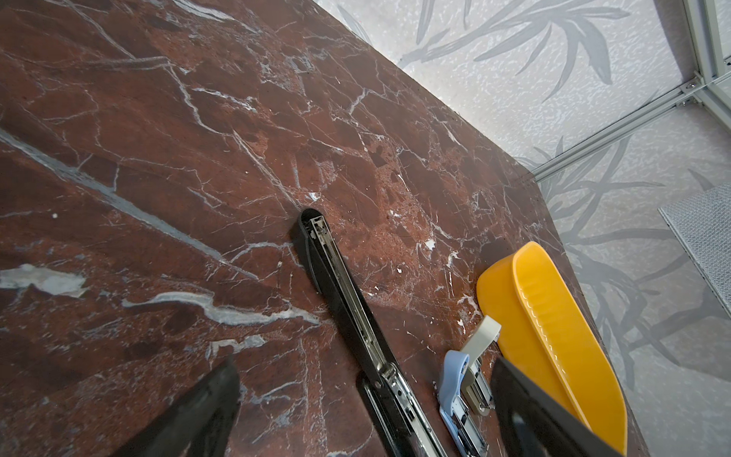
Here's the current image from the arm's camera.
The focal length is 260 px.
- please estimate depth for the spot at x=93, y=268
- ~15.0 cm
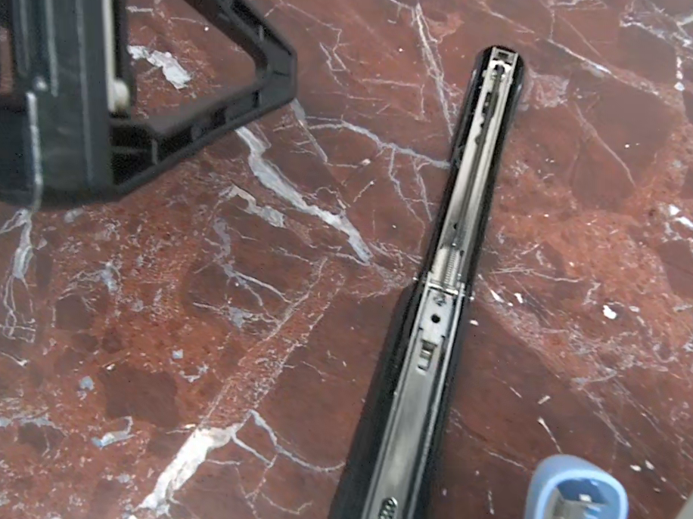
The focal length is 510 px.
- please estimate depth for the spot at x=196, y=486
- ~19.6 cm
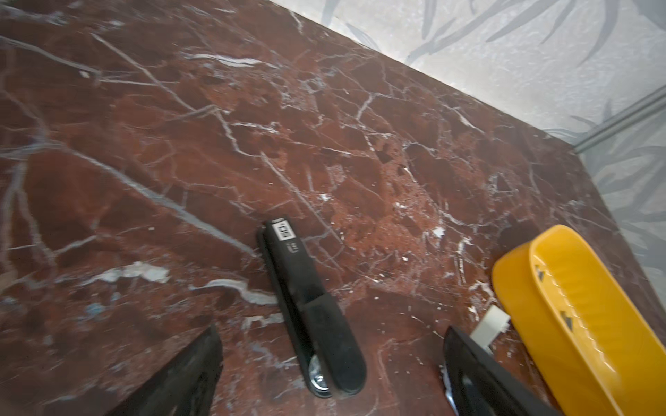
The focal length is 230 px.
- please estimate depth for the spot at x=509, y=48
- ~51.5 cm
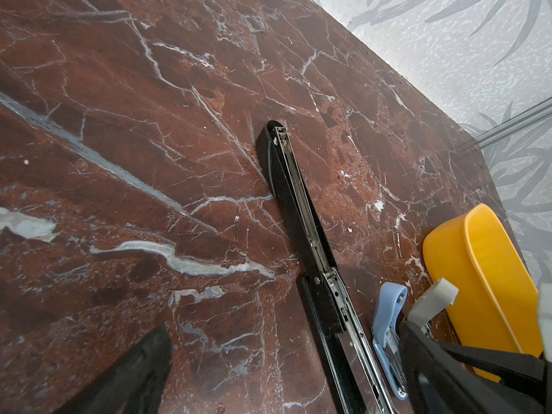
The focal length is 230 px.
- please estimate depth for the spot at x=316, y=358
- ~19.5 cm
